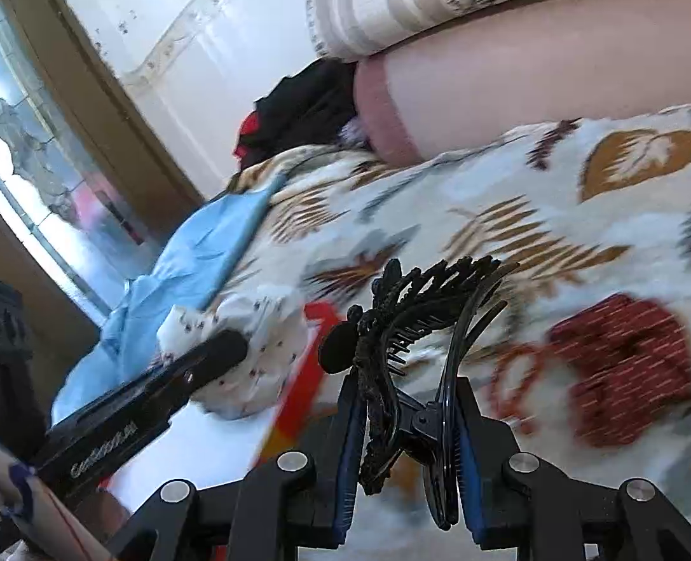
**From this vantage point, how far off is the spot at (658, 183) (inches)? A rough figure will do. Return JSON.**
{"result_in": 10}

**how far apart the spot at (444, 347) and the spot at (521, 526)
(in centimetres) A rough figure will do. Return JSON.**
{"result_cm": 22}

